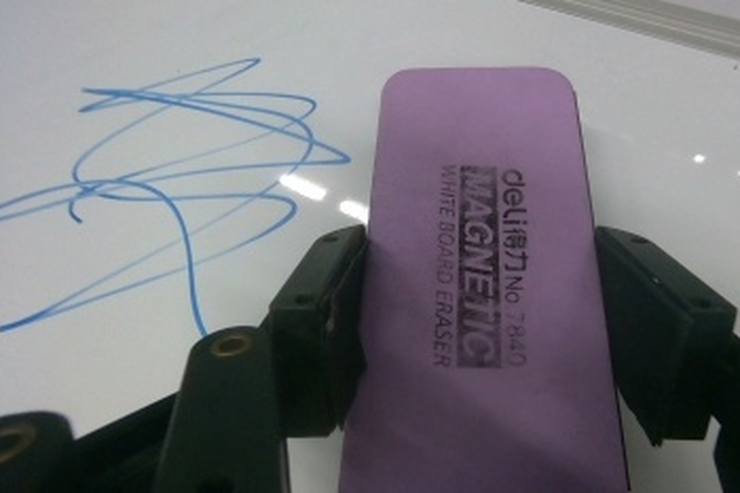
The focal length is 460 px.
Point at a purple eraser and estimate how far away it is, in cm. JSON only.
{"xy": [485, 411], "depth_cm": 7.8}
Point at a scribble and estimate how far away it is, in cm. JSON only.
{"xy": [149, 185], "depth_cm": 14.7}
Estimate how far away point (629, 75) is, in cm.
15.5
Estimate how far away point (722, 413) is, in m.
0.07
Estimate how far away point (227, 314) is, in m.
0.13
